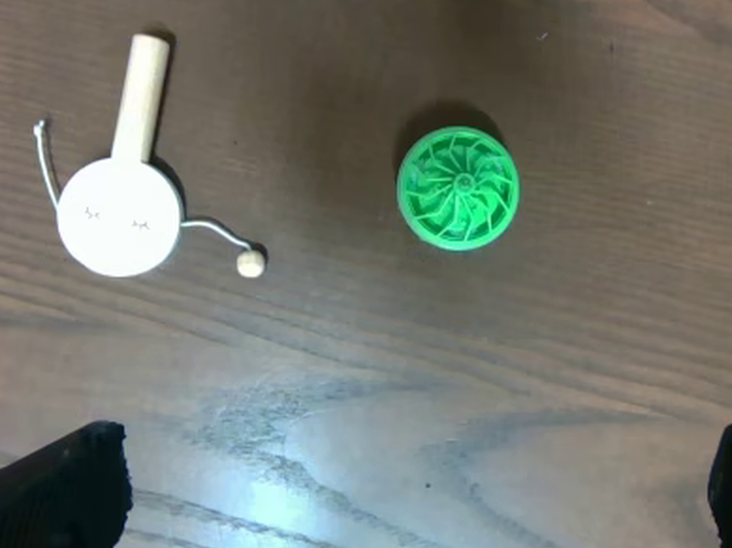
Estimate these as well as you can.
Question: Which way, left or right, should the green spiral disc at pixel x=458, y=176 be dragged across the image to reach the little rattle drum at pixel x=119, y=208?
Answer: Left.

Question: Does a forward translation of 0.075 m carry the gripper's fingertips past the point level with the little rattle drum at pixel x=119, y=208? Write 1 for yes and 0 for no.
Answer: 0

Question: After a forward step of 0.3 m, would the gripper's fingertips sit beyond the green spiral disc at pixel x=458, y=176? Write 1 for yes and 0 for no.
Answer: 1

